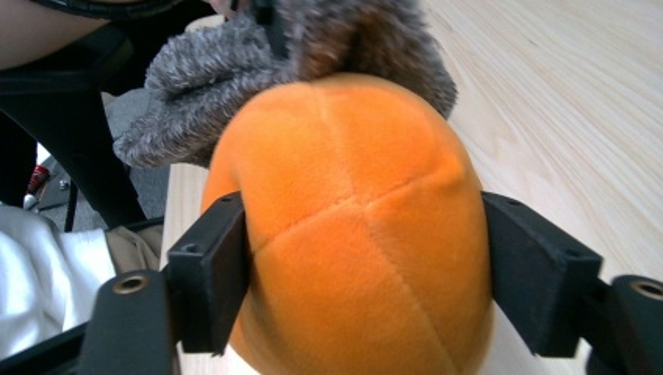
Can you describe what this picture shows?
A soft orange plush object sits between two black gripper jaws over a light wooden table, with something grey and fuzzy behind it and part of a person at the left.

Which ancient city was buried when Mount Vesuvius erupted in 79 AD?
Pompeii

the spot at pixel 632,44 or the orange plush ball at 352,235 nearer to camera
The orange plush ball at 352,235

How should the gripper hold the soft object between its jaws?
Squeeze gently and lift slowly

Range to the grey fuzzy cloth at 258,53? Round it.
0.12 meters

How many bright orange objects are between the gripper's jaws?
Just one

